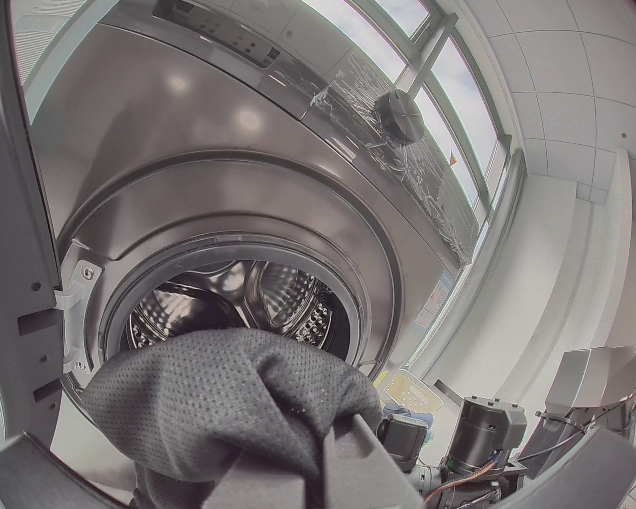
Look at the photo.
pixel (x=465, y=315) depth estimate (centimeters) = 189.2
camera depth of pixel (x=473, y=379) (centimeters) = 162.7
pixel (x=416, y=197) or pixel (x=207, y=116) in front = pixel (x=207, y=116)
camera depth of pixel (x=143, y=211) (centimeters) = 13.0
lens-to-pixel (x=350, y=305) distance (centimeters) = 24.4
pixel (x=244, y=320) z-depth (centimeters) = 50.3
